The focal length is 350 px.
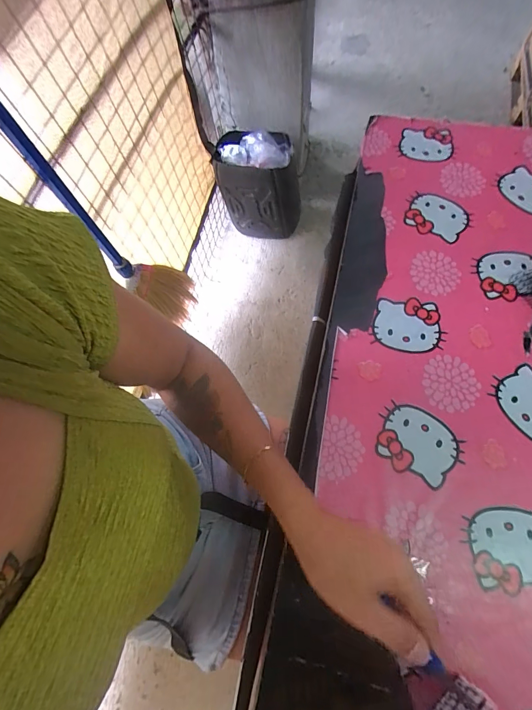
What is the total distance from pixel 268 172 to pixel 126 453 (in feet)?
4.363

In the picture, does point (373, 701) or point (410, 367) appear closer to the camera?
point (373, 701)

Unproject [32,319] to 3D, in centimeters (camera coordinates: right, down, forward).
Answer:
(-12.1, -1.8, 18.3)

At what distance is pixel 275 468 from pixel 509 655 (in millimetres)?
266

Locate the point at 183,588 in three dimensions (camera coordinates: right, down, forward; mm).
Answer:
(-109, 311, 471)

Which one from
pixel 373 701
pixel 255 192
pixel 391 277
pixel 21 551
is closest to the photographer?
pixel 21 551

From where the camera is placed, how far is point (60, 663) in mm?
190

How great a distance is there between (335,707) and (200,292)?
1.399 meters

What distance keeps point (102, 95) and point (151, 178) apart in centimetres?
24.3

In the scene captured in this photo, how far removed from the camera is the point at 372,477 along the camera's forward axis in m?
0.376

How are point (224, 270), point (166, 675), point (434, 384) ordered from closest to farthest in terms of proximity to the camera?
point (434, 384) < point (166, 675) < point (224, 270)

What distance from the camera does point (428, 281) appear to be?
1.508 ft

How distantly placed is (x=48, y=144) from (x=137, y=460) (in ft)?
2.339

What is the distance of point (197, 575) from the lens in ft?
1.558

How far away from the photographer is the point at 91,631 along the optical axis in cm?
20.4

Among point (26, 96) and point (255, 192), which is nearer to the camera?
point (26, 96)

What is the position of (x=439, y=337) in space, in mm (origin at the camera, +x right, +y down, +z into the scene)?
(211, -22, 429)

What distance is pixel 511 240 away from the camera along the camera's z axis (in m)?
0.475

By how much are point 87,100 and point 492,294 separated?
84.0cm

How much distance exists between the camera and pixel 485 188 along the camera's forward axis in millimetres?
517

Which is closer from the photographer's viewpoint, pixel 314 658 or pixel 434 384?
pixel 314 658

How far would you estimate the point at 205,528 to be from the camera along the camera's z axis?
450 millimetres

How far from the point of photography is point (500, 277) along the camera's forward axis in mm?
456
